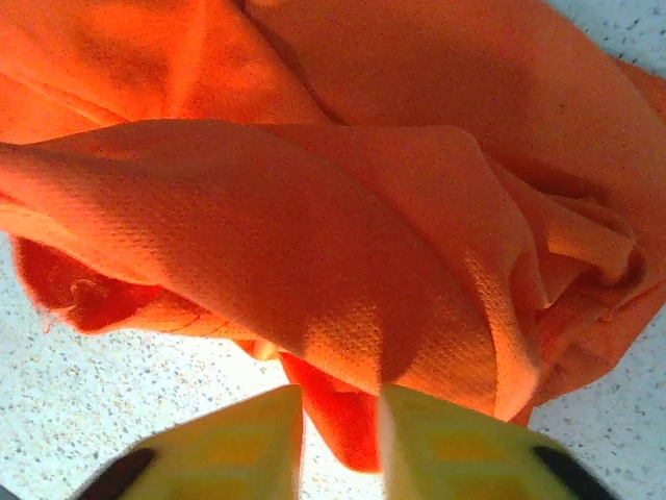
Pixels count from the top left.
Where along the depth axis is the spot at (158, 53), counting from the camera, in m? Roughly is fine. -> 0.21m
Where along the depth axis is the spot at (110, 317), counting from the camera, in m? Roughly is fine. -> 0.09m
Where along the depth axis is the spot at (339, 428), counting from the camera, in m? Roughly is fine. -> 0.19m
